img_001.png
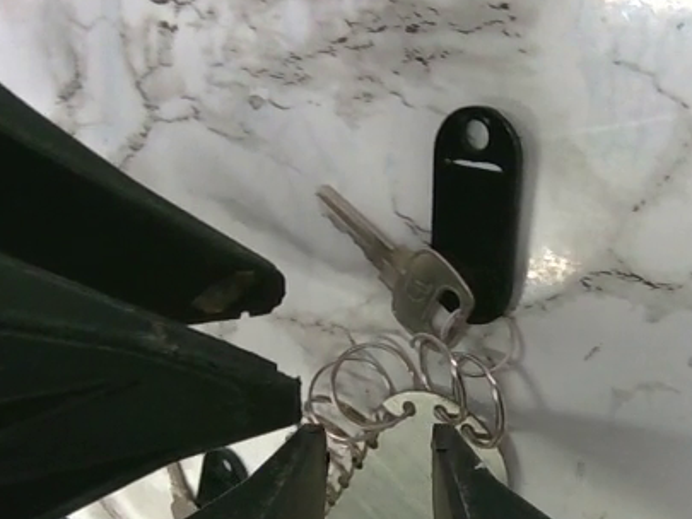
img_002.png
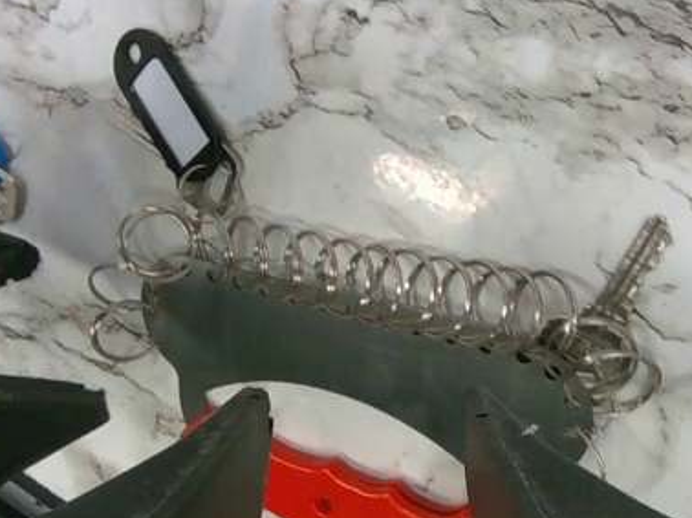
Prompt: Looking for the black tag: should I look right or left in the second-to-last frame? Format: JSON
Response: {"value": "right"}

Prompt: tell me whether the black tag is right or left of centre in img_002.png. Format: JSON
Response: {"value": "left"}

